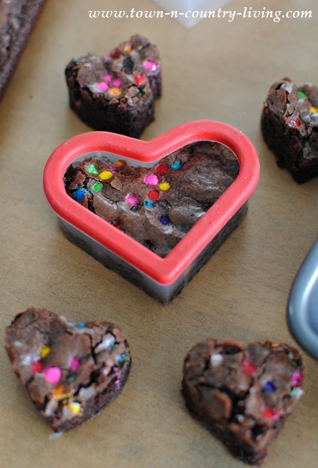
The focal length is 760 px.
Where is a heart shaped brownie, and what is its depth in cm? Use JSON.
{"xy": [155, 191], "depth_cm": 26.3}
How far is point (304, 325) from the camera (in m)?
0.240
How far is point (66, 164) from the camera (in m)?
0.262
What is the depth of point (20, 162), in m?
0.296
